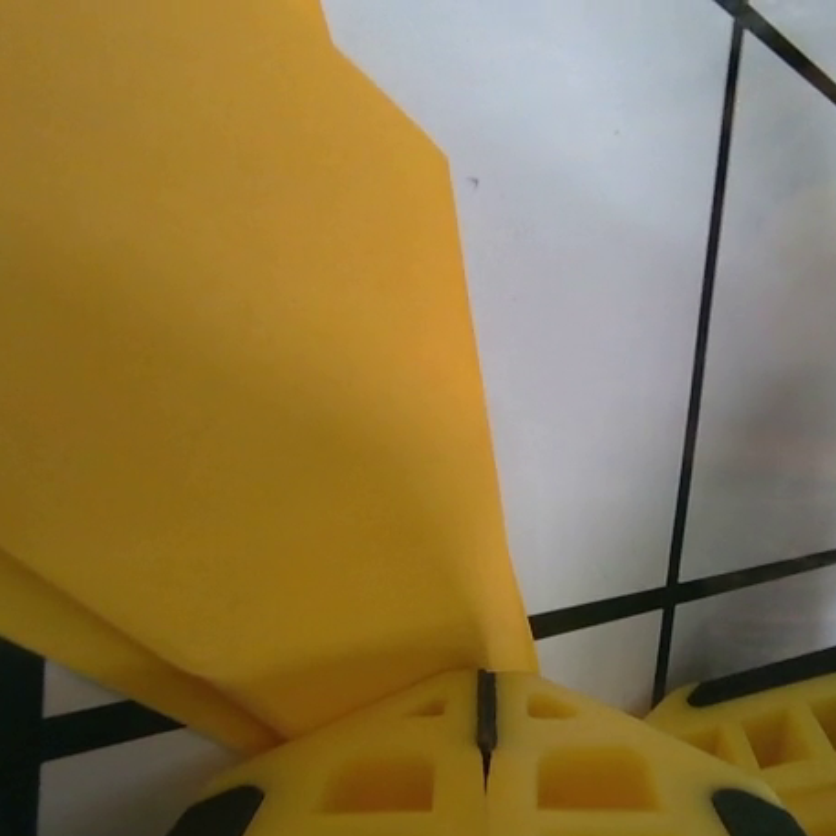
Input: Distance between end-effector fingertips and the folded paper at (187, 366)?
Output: I'd put it at 5.9 centimeters.
